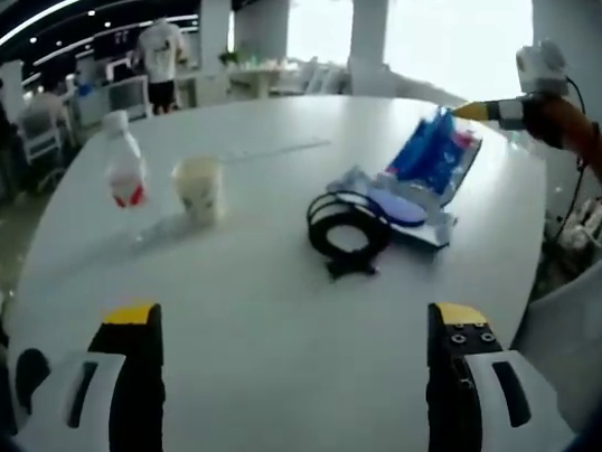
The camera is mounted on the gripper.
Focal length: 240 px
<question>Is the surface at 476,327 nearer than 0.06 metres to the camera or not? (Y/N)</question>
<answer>N</answer>
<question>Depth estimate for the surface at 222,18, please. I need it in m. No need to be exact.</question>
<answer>3.60 metres</answer>
